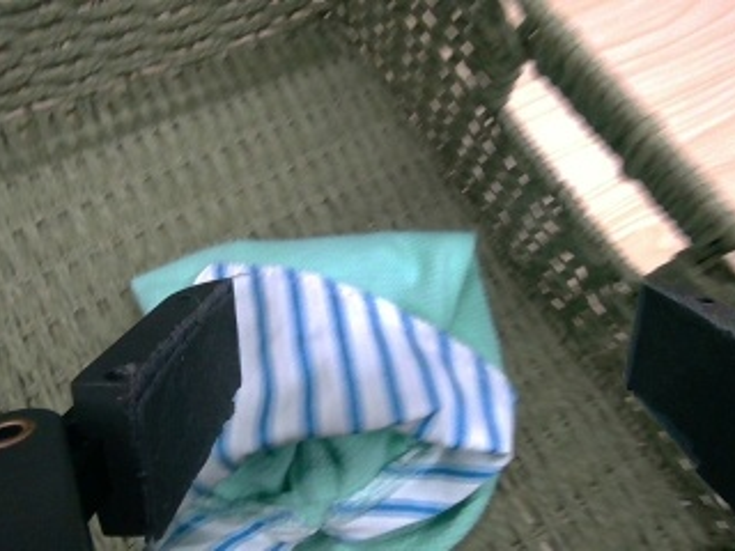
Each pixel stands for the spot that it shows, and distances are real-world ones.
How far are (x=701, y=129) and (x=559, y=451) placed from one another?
21.0cm

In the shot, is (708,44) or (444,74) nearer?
(444,74)

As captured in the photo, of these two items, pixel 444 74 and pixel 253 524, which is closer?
pixel 253 524

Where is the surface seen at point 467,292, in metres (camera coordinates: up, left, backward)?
(-0.008, -0.045, -0.224)

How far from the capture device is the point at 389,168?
0.258 metres

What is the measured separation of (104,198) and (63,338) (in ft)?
0.231

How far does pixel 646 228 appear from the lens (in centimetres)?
25.4

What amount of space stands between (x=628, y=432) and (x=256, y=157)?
0.718 feet

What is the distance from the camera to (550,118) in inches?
11.02

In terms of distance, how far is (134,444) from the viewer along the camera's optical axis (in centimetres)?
6.5

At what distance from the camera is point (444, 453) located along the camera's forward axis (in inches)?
6.57

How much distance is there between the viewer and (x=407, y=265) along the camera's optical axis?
0.683ft

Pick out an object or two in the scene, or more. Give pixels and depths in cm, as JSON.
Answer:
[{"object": "cloth", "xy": [364, 379], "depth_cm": 16.8}]

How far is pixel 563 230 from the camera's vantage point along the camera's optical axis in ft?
0.614

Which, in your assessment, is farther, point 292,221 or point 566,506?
point 292,221

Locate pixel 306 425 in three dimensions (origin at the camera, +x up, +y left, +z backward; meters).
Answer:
(-0.049, 0.020, -0.163)

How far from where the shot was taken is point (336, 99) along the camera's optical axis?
274 millimetres

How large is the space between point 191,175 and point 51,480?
0.716 feet
